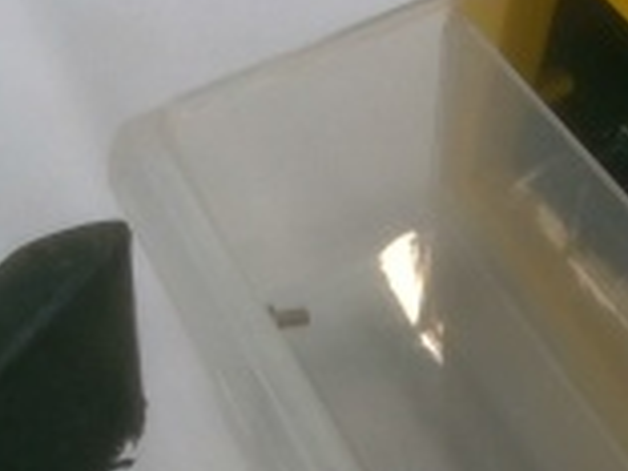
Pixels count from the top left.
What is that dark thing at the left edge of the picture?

It looks like a dark finger of the gripper, tapering towards its top.

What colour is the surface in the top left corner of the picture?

It's a pale white or light grey.

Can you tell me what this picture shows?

It's a slightly blurry close-up of a clear plastic container with a small brownish-grey piece in it, with a dark gripper finger on the left and something yellow and black at the upper right.

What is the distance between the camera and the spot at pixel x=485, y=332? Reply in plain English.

Around 25.1cm.

